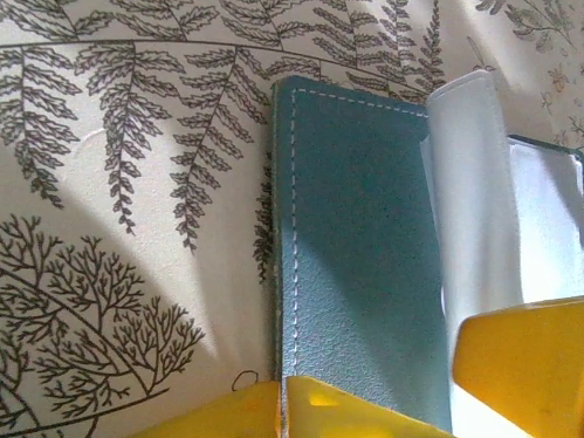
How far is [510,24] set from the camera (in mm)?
179

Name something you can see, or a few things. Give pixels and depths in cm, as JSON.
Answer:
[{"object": "teal-blue pouch", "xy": [365, 245], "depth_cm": 11.1}]

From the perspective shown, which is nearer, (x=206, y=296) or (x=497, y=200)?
(x=206, y=296)

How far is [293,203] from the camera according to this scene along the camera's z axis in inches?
3.97

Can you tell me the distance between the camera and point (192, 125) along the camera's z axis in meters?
0.092

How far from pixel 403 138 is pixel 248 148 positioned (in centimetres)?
4.4

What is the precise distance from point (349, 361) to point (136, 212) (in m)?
0.058

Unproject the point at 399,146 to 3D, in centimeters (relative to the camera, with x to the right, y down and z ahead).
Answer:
(2.8, -1.9, 11.9)

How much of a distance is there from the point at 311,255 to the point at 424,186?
4.1cm

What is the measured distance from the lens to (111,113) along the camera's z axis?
82 millimetres

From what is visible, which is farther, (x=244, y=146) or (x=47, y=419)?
(x=244, y=146)

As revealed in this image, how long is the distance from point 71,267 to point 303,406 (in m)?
0.046

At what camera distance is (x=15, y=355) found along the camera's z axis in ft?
0.225

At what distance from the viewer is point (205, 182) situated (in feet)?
0.302

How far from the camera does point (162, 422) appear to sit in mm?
82

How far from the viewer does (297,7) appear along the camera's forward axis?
0.368 feet

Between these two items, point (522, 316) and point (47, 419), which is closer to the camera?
point (47, 419)

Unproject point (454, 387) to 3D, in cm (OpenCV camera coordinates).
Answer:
(4.3, 4.5, 12.1)
